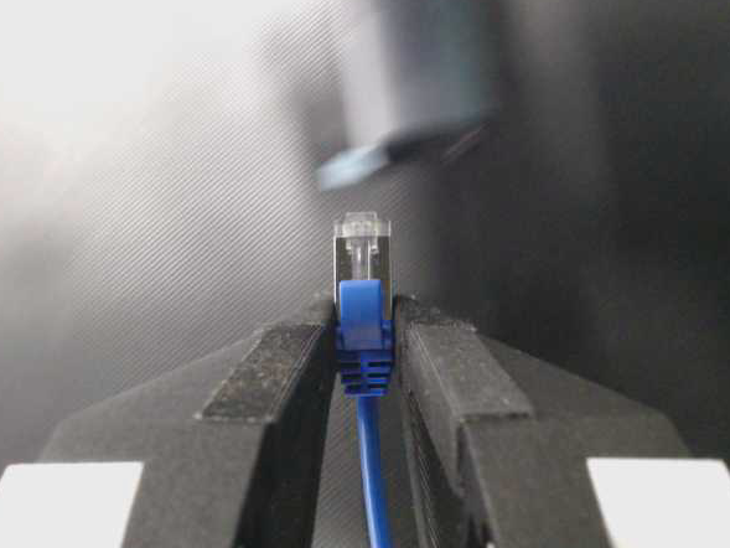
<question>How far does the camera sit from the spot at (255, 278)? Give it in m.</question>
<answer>0.185 m</answer>
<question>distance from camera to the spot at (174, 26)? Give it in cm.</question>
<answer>20.0 cm</answer>
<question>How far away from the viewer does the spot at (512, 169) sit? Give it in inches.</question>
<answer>7.1 in</answer>
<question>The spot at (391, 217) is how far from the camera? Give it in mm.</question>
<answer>183 mm</answer>
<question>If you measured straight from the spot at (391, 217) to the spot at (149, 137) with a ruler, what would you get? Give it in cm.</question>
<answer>6.3 cm</answer>
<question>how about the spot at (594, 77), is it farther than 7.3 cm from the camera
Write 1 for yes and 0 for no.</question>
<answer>1</answer>
